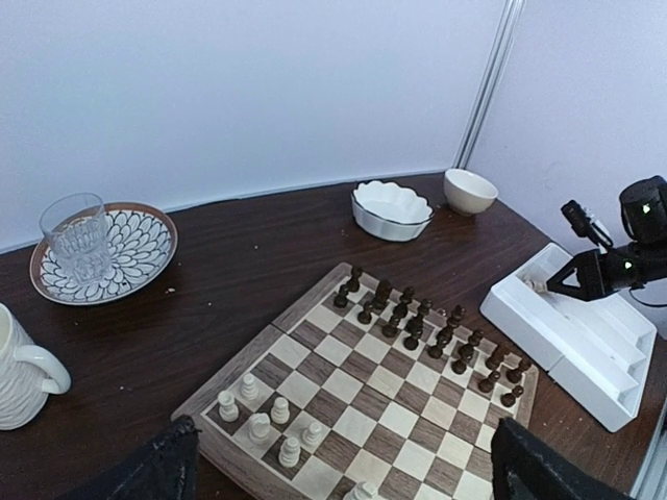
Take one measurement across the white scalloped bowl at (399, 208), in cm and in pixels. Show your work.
Physical span ≈ 13.1 cm
Edges: (353, 197), (426, 225)
Span in pixels = √((426 − 353)² + (225 − 197)²) = 78 px
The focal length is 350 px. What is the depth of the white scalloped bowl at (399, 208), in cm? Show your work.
Distance from the camera = focal length × physical span / span in pixels = 350 × 13.1 / 78 = 58.8 cm
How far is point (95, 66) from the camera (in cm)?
34.1
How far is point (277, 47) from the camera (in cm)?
47.9
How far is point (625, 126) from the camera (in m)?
0.536
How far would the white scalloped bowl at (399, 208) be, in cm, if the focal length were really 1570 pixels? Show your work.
Distance from the camera = focal length × physical span / span in pixels = 1570 × 13.1 / 78 = 263.7 cm
